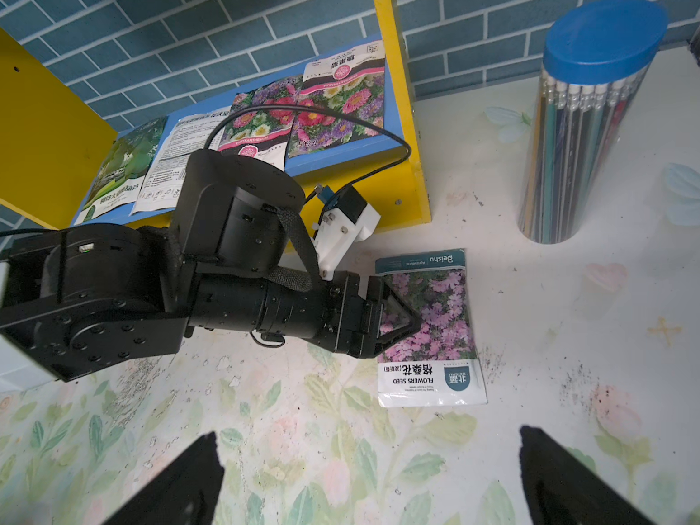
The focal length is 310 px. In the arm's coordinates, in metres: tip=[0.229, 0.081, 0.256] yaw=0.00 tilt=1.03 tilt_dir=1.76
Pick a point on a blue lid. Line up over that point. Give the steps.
Blue lid: pixel (603, 43)
Going straight down, the gripper lands at: (440, 457)
Offset right in the picture: about 0.152 m
Offset up in the picture: about 0.220 m
Picture right, in the arm's axes = (cos(yaw), sin(yaw)) = (cos(0.00), sin(0.00)) = (1.000, 0.000)
Picture up, in the arm's axes = (-sin(yaw), cos(yaw)) = (0.000, 1.000)
Move = offset right * picture right + offset up * picture up = 0.152 * (1.000, 0.000) + 0.220 * (0.000, 1.000) = (0.152, 0.220) m
Goal = tip + move = (0.229, 0.081) + (0.152, 0.220) = (0.381, 0.301) m
Length of the move = sqrt(0.152^2 + 0.220^2) = 0.267 m
Lined up to begin with (within 0.02 m)? 0.267 >= 0.02, so no
